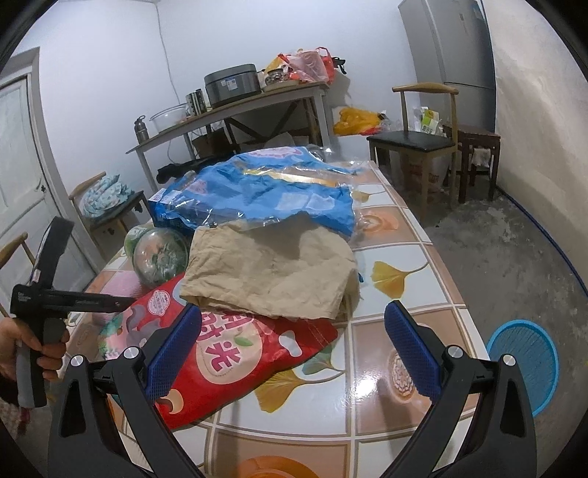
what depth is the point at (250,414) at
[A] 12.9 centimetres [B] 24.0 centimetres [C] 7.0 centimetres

[A]

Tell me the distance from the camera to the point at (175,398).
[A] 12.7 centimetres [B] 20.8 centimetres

[A]

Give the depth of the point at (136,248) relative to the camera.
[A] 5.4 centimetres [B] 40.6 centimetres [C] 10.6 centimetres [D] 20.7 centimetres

[D]

